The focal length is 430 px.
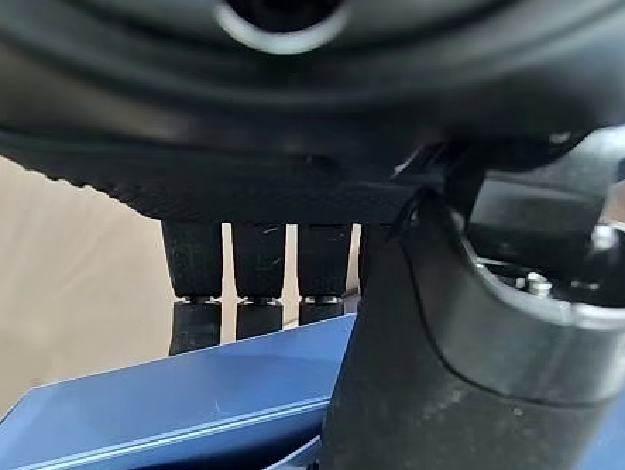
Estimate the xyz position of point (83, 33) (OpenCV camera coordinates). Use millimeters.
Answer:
(-26, -22, 51)

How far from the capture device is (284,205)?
0.280 ft

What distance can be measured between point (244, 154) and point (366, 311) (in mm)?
31

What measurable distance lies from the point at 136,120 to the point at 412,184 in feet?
0.134

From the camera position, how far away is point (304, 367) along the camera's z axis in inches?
4.20

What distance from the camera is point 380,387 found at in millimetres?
65

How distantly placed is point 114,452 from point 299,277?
0.073 metres

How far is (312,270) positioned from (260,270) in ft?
0.055

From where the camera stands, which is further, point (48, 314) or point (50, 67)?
point (48, 314)

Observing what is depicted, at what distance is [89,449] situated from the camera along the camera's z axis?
100mm

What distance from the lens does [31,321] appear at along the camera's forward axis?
29.4 cm

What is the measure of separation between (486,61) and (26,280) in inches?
11.88

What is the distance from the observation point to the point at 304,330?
0.123 metres

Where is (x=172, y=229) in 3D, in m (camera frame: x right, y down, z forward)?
(-0.040, -0.001, 0.122)

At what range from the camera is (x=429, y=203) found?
64 millimetres

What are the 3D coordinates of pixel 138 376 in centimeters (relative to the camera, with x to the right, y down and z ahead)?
(-5.1, 4.1, 11.9)

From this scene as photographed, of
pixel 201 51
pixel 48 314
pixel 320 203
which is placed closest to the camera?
pixel 201 51

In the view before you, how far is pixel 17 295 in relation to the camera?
27.4 centimetres

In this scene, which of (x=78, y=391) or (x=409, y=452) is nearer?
(x=409, y=452)

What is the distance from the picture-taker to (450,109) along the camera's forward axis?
57 millimetres

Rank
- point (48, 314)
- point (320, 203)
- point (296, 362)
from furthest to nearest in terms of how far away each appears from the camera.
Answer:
point (48, 314), point (296, 362), point (320, 203)
